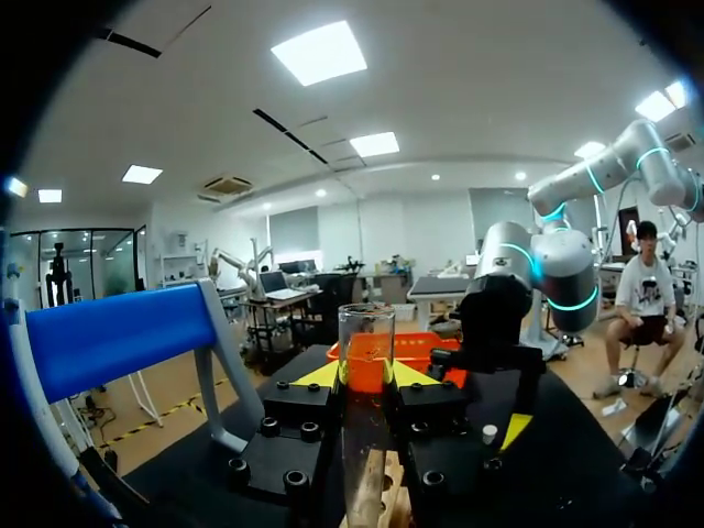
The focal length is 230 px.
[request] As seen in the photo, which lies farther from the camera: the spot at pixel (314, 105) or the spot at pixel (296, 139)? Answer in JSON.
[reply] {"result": "spot at pixel (296, 139)"}
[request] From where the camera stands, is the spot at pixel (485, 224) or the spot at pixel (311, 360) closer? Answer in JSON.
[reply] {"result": "spot at pixel (311, 360)"}
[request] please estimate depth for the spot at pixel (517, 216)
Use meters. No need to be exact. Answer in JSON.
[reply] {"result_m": 4.5}
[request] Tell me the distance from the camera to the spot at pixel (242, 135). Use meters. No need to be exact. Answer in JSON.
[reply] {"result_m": 2.1}
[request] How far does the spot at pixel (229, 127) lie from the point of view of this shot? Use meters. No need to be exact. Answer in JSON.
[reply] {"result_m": 1.9}
